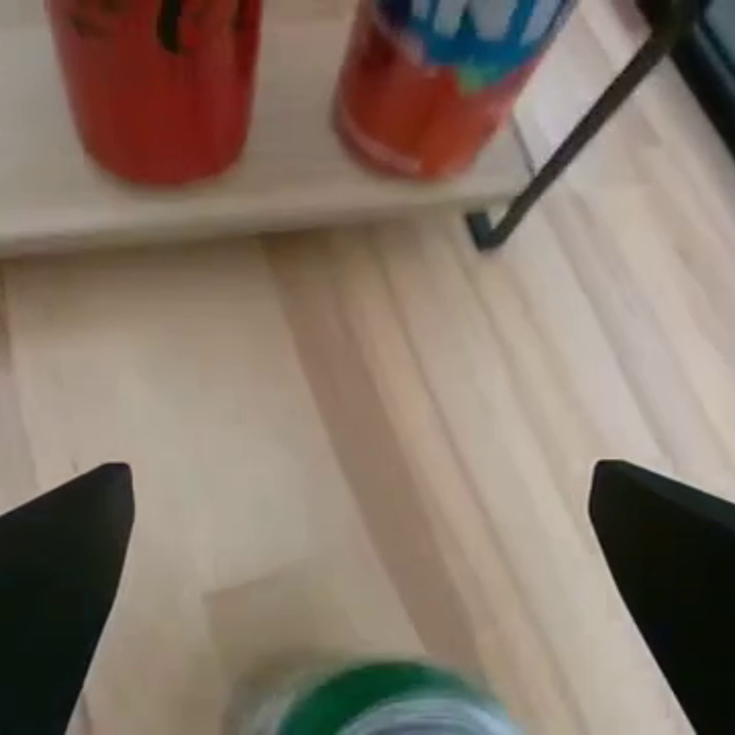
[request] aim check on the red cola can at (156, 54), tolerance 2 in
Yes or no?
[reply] no
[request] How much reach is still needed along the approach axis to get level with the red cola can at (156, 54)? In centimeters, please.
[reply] 10.4 cm
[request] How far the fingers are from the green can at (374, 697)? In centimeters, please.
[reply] 4.9 cm
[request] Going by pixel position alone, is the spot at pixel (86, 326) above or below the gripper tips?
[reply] above
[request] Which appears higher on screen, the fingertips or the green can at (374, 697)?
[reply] the fingertips
